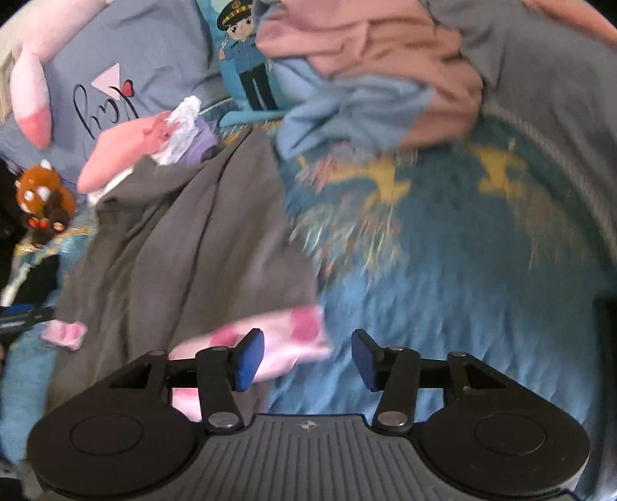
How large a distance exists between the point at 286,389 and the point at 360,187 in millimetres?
196

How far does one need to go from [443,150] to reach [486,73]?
0.569 feet

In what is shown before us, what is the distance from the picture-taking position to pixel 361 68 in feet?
0.99

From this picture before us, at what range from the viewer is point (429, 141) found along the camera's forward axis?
0.26 m

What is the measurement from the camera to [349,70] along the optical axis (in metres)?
0.32

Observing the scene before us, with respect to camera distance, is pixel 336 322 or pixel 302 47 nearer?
pixel 336 322

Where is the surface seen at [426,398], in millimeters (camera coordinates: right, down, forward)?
(72, 82, 153)

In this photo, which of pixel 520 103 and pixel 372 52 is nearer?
pixel 520 103

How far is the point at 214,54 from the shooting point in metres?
0.46

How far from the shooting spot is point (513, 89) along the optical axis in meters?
0.24

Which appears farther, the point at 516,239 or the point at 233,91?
the point at 233,91

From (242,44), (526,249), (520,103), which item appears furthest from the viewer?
(242,44)

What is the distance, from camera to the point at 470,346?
0.530 ft

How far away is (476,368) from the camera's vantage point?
7.3 cm

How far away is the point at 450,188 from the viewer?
24.1 centimetres

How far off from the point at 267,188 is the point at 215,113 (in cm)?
36.9

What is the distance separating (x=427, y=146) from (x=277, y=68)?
258mm

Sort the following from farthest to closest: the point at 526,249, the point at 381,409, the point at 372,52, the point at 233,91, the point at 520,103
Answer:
the point at 233,91, the point at 372,52, the point at 520,103, the point at 526,249, the point at 381,409

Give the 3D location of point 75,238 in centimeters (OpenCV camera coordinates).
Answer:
(-57.7, -6.8, 52.4)

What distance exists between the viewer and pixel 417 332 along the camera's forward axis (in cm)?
17.9

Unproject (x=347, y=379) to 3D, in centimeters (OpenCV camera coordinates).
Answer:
(2.4, 7.4, 17.6)

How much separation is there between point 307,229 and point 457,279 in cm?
13.7

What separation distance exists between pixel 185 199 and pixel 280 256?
15.7 cm
